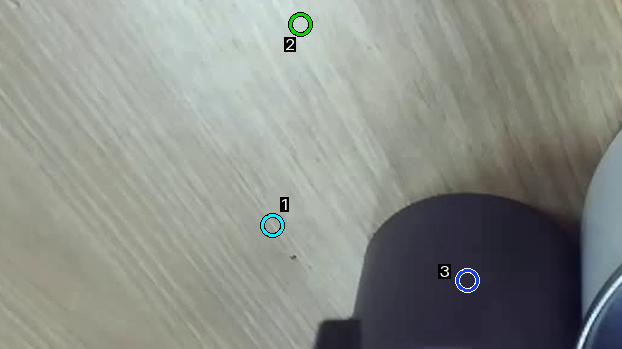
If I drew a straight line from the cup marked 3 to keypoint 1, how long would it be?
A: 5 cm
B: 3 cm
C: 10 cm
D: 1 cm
C
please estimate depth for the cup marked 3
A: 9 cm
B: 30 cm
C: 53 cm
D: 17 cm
B
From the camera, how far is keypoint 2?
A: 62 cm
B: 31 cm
B
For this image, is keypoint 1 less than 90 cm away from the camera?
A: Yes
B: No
A
